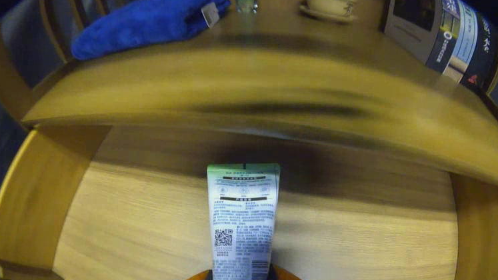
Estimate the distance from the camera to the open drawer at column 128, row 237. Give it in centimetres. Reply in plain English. The open drawer at column 128, row 237 is at a depth of 19.4 centimetres.
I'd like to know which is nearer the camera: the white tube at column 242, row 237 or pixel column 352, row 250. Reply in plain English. Depth-wise, of the white tube at column 242, row 237 and pixel column 352, row 250, the nearer is the white tube at column 242, row 237.
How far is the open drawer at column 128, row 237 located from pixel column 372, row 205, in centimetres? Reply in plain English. Going straight from the open drawer at column 128, row 237 to pixel column 372, row 205 covers 28.3 centimetres.
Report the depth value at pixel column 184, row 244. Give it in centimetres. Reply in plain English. Pixel column 184, row 244 appears at a camera distance of 19.0 centimetres.
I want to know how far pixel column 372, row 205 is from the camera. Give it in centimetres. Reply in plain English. From where the picture was taken, pixel column 372, row 205 is about 21.2 centimetres away.
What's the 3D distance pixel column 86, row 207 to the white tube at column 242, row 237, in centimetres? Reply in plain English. distance from pixel column 86, row 207 to the white tube at column 242, row 237 is roughly 24.3 centimetres
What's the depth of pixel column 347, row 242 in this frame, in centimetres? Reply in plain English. Along the camera's viewing axis, pixel column 347, row 242 is 18.5 centimetres out.
